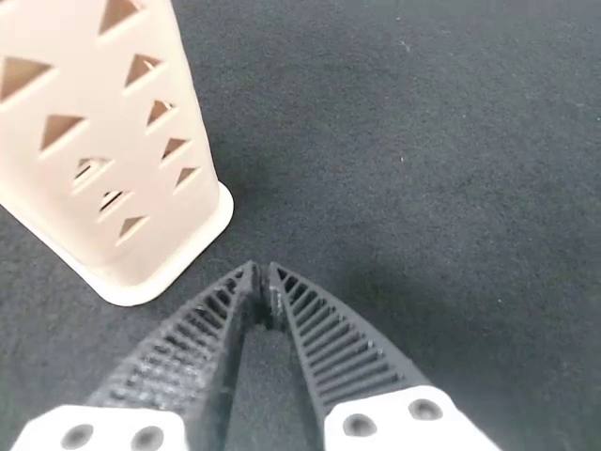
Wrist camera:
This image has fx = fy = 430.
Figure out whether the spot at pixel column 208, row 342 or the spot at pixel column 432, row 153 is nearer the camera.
the spot at pixel column 208, row 342

